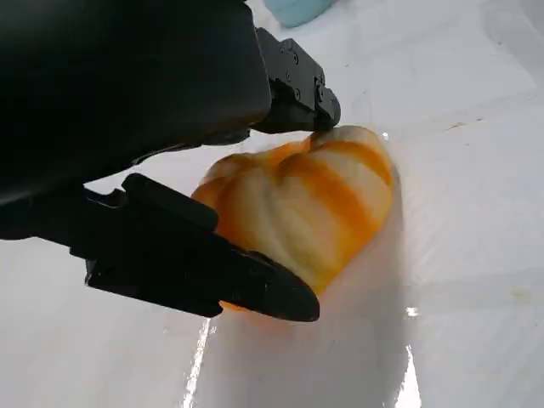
Q1. camera to the surface at 41,367 distance pls
Reply in plain English.
A1. The distance between the camera and the surface at 41,367 comes out to 21 centimeters.

Q2. distance from the surface at 474,242 to the surface at 25,386? Reply in plain English.
A2. In the real scene, the surface at 474,242 and the surface at 25,386 are separated by 27 centimeters, point to point.

Q3. What's the range from the camera to the surface at 515,281? Reply in plain English.
A3. Relative to the camera, the surface at 515,281 sits at a depth of 11 centimeters.

Q4. Need depth of the surface at 474,242 from the camera. Reply in plain English.
A4. The surface at 474,242 lies at roughly 13 centimeters from the camera.

